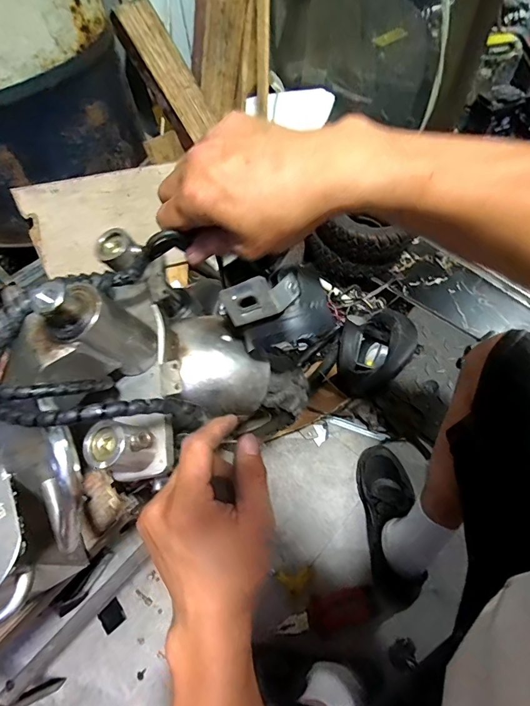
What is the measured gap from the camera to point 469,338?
3.097ft

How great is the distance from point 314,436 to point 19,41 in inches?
36.74

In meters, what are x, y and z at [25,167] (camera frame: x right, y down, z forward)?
(-0.489, -0.380, 0.807)

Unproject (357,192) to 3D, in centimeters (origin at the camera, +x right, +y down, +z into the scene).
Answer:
(5.8, -10.1, 24.7)

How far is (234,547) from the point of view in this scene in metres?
0.263

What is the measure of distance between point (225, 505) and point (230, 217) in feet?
0.657

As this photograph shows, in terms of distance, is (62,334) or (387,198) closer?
(387,198)

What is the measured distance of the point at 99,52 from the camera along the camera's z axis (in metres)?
0.805

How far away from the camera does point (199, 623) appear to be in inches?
10.33

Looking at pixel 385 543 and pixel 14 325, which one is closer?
pixel 14 325

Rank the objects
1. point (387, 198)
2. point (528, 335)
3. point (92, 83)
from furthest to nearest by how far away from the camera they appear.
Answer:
point (92, 83)
point (528, 335)
point (387, 198)

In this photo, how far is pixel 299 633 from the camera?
0.704 metres

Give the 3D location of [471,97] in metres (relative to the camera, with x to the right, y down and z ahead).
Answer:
(0.552, -0.684, 1.055)

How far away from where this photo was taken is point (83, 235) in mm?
923

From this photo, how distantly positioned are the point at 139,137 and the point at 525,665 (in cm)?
118.3

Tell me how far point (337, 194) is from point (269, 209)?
0.147 feet

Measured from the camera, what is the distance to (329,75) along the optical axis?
1.067 m

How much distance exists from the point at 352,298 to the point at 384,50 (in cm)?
72.4

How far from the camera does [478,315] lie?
95.5cm

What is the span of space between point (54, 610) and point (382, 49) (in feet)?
5.156

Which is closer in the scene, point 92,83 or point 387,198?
point 387,198

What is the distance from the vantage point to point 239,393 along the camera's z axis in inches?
15.13

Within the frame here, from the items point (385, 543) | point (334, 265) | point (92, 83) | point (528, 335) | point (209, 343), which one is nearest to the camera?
point (209, 343)
